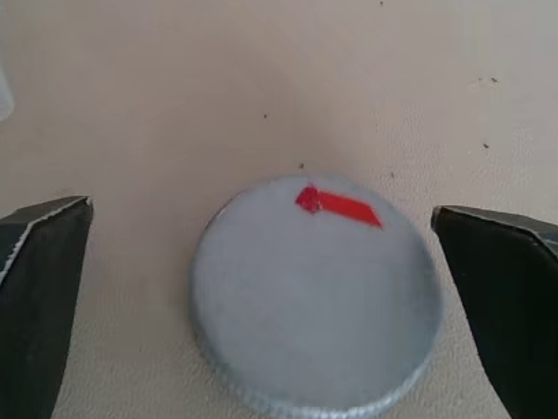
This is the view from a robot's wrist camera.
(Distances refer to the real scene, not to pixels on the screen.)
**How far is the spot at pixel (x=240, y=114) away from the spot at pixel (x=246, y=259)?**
~0.045 meters

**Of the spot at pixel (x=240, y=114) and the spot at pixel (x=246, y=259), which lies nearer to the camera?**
the spot at pixel (x=246, y=259)

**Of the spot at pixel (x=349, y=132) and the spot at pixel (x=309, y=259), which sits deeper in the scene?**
the spot at pixel (x=349, y=132)

